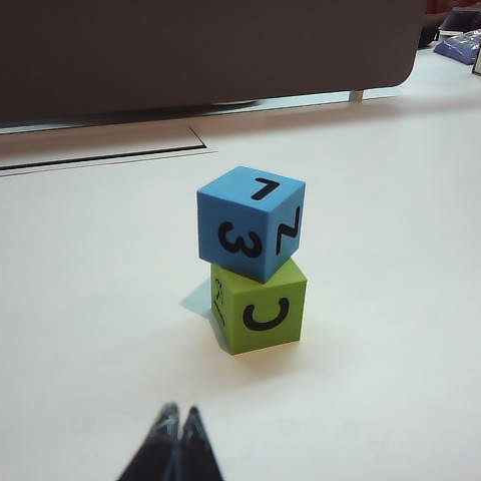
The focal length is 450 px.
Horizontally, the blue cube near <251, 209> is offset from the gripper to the right.
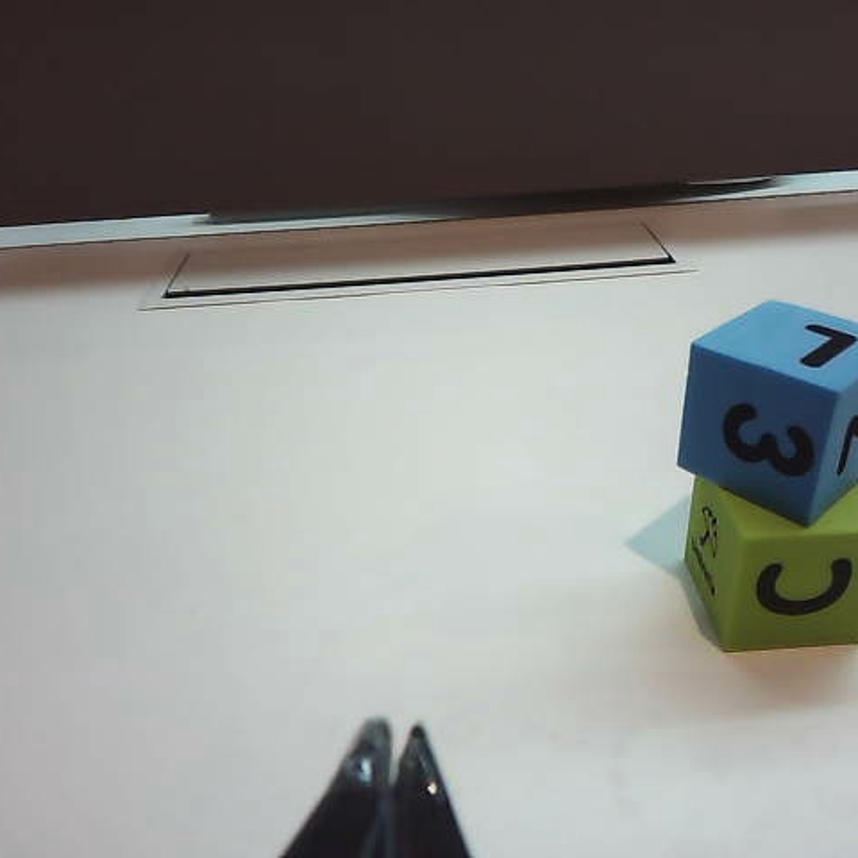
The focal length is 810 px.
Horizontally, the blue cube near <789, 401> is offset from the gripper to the right.
